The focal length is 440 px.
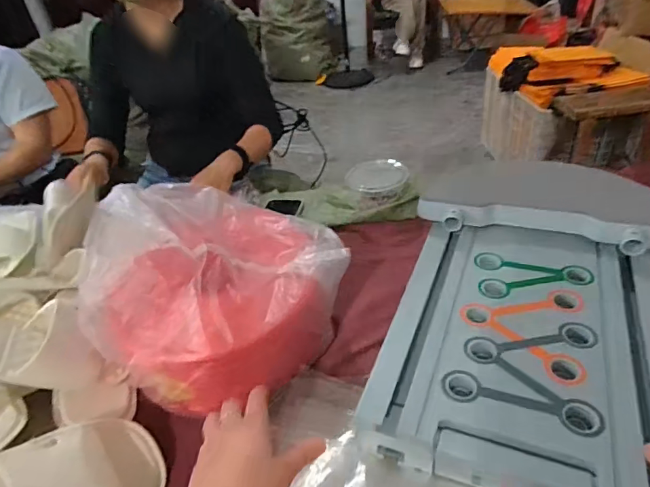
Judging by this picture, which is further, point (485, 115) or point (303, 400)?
point (485, 115)

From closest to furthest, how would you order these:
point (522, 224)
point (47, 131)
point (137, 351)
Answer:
point (137, 351) < point (522, 224) < point (47, 131)

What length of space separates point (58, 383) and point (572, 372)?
23.08 inches

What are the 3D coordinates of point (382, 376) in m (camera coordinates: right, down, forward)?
(0.062, 0.145, 0.481)

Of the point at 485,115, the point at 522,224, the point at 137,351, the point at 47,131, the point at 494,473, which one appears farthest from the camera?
the point at 485,115

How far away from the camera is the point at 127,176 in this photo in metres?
1.263

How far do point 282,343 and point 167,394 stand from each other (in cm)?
14.2

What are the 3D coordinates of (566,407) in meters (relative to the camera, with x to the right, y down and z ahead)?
(0.235, 0.159, 0.430)

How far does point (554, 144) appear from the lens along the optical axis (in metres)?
1.928

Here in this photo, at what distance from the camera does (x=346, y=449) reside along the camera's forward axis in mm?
478

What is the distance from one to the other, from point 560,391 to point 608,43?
8.479 feet

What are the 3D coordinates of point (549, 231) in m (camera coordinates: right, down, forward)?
(0.325, -0.017, 0.640)

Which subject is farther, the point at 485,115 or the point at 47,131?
the point at 485,115

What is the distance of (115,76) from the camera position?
1.180m

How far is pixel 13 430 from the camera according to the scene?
0.468 m

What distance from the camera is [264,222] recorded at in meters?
0.626

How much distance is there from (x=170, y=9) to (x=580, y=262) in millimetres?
1099

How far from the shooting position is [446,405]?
447 millimetres

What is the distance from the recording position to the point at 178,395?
50.2cm

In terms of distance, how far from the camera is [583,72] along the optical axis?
2.253m

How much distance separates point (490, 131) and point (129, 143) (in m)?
2.127

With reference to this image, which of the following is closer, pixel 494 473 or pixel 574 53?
pixel 494 473

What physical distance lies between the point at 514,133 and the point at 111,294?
2.167 meters
